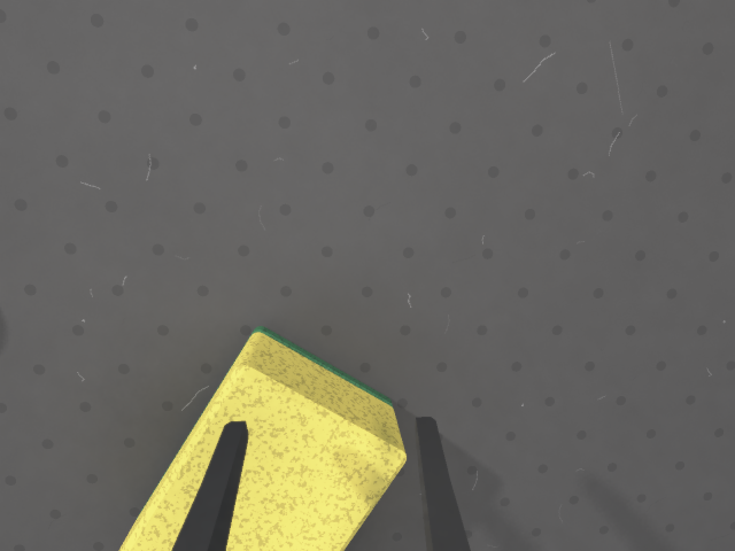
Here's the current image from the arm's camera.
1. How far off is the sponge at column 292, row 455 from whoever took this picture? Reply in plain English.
Relative to the camera, the sponge at column 292, row 455 sits at a depth of 14.5 centimetres.
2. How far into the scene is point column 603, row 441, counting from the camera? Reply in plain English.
The depth at point column 603, row 441 is 19.7 centimetres.
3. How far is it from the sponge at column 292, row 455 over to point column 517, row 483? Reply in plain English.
The 3D distance between the sponge at column 292, row 455 and point column 517, row 483 comes to 10.2 centimetres.
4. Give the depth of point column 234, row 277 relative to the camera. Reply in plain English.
Looking through the camera, point column 234, row 277 is about 17.4 centimetres away.
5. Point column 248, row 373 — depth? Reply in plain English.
From the look of it, point column 248, row 373 is 14.0 centimetres from the camera.
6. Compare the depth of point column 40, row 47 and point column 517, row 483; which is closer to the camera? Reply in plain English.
From the camera's viewpoint, the closer of point column 40, row 47 and point column 517, row 483 is point column 40, row 47.
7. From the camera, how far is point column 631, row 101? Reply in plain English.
The image puts point column 631, row 101 at a depth of 17.2 centimetres.
